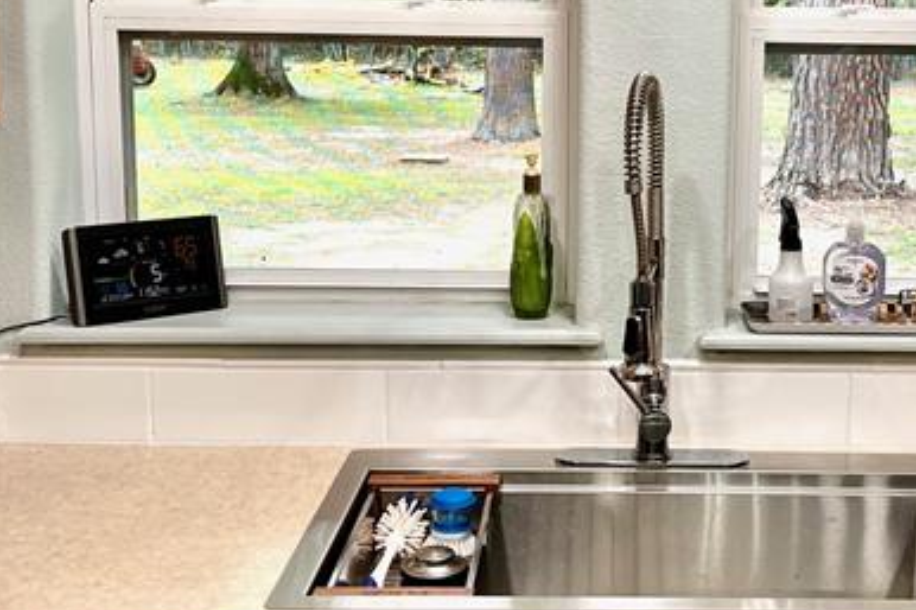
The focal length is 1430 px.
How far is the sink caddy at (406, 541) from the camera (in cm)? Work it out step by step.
Edge pixels: (313, 591), (499, 479)
Physical size parallel to the image plane ≈ 26.6 cm
Apparent size = √((499 − 313)² + (591 − 479)²) = 217 px
Depth = focal length × physical size / apparent size = 1430 × 26.6 / 217 = 175.3 cm
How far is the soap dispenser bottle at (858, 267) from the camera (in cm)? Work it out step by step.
Edge pixels: (854, 223), (854, 323)
Physical size parallel to the image plane ≈ 15.3 cm
Apparent size = 323 − 223 = 100 px
Depth = focal length × physical size / apparent size = 1430 × 15.3 / 100 = 218.8 cm
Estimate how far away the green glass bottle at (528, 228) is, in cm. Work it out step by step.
Edge pixels: (531, 155), (530, 321)
Physical size parallel to the image plane ≈ 25.0 cm
Apparent size = √((531 − 530)² + (321 − 155)²) = 166 px
Depth = focal length × physical size / apparent size = 1430 × 25.0 / 166 = 215.4 cm
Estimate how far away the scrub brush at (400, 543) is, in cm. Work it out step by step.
Edge pixels: (425, 505), (372, 586)
Physical size parallel to the image plane ≈ 12.1 cm
Apparent size = √((425 − 372)² + (586 − 505)²) = 97 px
Depth = focal length × physical size / apparent size = 1430 × 12.1 / 97 = 178.4 cm
